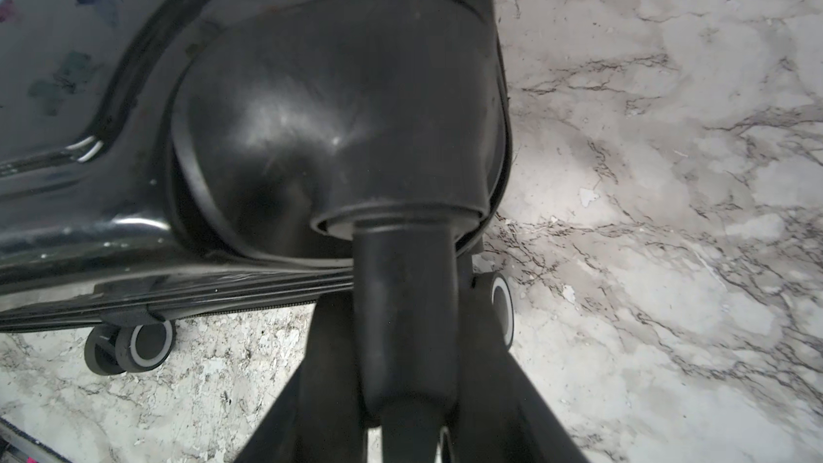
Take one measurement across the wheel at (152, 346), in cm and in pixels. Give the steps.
True size: about 5.2 cm
Edge pixels: (115, 352), (174, 343)
Apparent size = sqrt((174 - 115)^2 + (352 - 343)^2) = 60 px
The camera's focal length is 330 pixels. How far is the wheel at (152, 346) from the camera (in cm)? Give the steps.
Distance from the camera = focal length * true size / apparent size = 330 * 5.2 / 60 = 28.6 cm
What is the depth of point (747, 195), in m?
0.259
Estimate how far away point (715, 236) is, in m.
0.260
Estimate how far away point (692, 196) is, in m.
0.267
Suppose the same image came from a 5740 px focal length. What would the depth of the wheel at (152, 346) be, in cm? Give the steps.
Distance from the camera = focal length * true size / apparent size = 5740 * 5.2 / 60 = 497.5 cm
